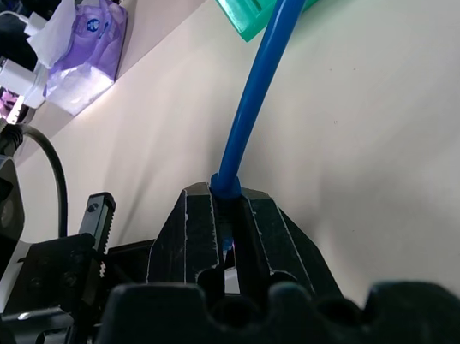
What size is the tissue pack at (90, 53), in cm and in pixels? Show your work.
Real size: about 13.9 cm
Edge pixels: (67, 110), (112, 3)
Size in pixels = sqrt((112 - 67)^2 + (110 - 3)^2) = 116 px
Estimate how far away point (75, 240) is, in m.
0.14
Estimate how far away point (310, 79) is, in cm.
16.9
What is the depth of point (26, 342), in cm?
11.9
